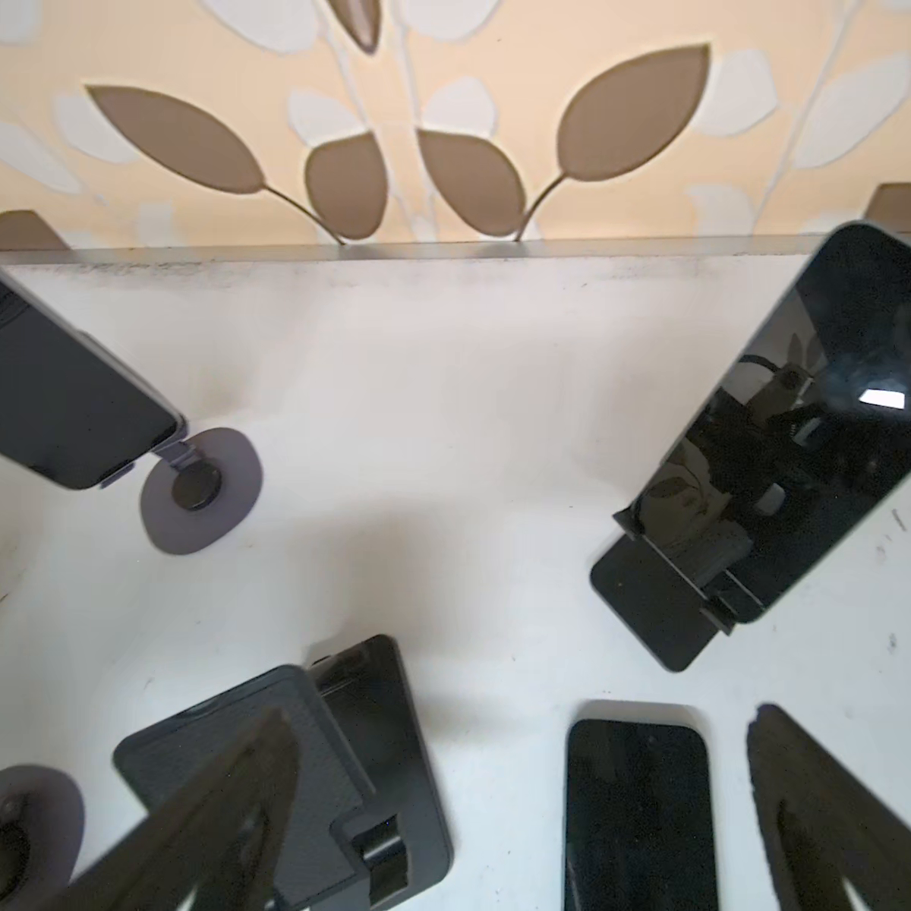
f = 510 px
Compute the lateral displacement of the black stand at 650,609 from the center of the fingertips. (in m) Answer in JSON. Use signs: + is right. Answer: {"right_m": 0.074}
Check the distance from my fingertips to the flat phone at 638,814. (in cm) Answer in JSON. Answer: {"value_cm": 20.2}
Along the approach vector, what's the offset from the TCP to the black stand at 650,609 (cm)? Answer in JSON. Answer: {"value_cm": 15.4}
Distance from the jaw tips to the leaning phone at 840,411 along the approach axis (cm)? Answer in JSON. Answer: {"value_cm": 11.1}
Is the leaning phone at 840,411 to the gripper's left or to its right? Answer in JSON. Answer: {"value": "right"}
